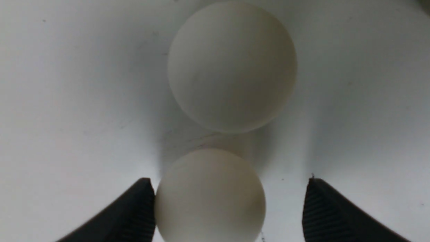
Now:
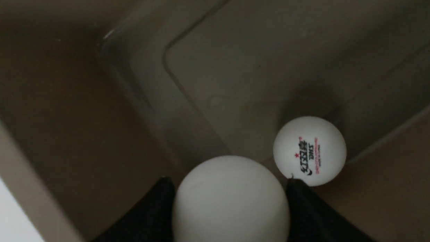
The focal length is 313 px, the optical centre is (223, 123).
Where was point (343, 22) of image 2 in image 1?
out of view
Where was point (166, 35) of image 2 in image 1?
out of view
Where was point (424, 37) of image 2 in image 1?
out of view
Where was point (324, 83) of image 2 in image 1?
out of view
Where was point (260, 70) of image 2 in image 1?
out of view
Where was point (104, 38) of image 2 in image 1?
out of view
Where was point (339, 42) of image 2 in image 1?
out of view
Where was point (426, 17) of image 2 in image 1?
out of view
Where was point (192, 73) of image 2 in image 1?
out of view
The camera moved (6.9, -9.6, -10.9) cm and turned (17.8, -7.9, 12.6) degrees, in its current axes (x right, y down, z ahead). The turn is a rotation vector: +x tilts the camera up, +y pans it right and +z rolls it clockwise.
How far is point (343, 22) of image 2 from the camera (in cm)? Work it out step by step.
In image 1: out of view, so can't triangulate
Estimated depth ≈ 20.7 cm
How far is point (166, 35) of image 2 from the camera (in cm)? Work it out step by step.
In image 1: out of view, so can't triangulate
Estimated depth ≈ 21.9 cm
